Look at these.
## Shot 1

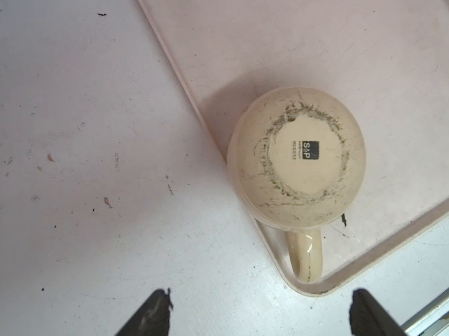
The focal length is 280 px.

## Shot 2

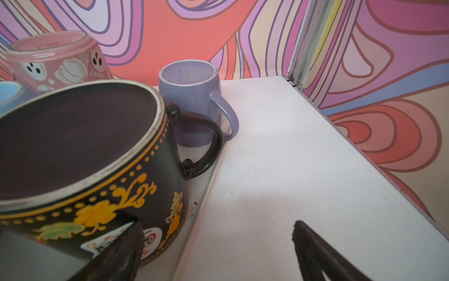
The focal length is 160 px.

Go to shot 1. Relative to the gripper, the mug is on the right.
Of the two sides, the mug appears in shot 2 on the left.
